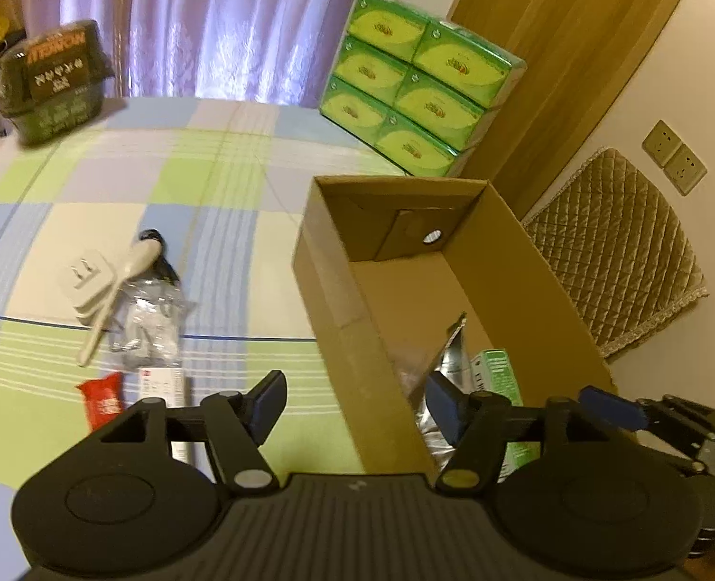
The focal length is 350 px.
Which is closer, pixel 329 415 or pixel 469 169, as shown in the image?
pixel 329 415

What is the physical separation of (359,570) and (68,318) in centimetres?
37.7

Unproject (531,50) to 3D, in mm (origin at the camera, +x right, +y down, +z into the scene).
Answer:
(344, -475, 521)

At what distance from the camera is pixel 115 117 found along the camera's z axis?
44.2 centimetres

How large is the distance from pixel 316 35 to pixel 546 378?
1395 mm

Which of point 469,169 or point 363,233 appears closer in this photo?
point 363,233

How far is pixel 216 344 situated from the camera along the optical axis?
0.317 meters

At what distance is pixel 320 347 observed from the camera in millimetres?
340

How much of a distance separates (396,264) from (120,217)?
1.152 feet

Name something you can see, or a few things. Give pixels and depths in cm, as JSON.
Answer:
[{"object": "white spoon", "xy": [141, 259], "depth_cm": 31.0}, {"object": "checked bedcover", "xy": [127, 178], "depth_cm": 38.6}]

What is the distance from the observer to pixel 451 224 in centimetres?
42.9

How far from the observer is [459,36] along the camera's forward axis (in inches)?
14.90

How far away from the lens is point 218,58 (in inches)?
44.77

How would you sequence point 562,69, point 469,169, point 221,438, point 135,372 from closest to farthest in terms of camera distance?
1. point 221,438
2. point 135,372
3. point 562,69
4. point 469,169

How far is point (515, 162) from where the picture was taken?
0.787 meters

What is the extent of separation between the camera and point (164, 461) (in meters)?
0.060

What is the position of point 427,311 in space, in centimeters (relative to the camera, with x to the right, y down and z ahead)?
(8.3, 2.5, 41.6)

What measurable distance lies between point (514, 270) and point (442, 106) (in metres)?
0.267
